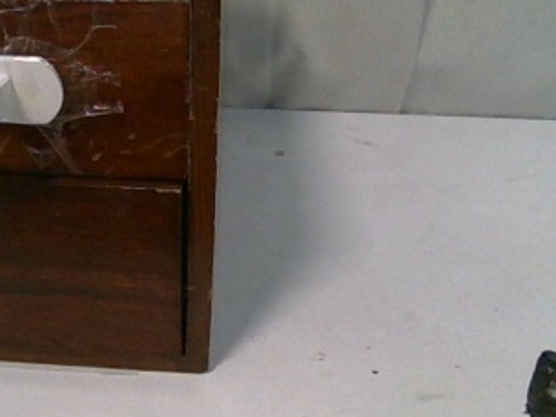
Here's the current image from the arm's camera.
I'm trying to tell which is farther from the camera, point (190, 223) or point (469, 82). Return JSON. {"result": "point (469, 82)"}
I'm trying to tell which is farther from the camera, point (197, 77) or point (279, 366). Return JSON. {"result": "point (279, 366)"}
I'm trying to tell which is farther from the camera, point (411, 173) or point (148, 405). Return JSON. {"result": "point (411, 173)"}
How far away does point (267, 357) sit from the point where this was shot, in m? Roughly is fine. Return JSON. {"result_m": 0.40}
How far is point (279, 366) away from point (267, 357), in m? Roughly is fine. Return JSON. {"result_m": 0.01}
